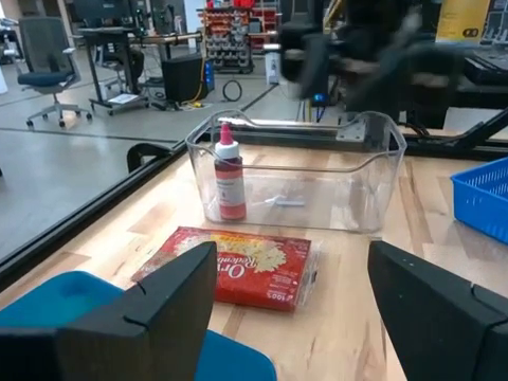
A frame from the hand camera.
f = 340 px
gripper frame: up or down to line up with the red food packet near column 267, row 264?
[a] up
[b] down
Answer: b
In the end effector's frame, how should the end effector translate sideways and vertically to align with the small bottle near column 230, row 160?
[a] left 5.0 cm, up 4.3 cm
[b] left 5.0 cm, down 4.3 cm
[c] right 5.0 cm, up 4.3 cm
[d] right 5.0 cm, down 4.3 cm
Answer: b
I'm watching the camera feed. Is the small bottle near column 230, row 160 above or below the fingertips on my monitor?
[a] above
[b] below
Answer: a
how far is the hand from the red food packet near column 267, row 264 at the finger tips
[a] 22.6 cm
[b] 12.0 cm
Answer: a
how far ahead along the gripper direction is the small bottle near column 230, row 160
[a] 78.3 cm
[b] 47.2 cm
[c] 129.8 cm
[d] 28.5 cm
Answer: d
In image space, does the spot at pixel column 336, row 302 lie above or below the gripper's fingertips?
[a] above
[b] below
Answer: b
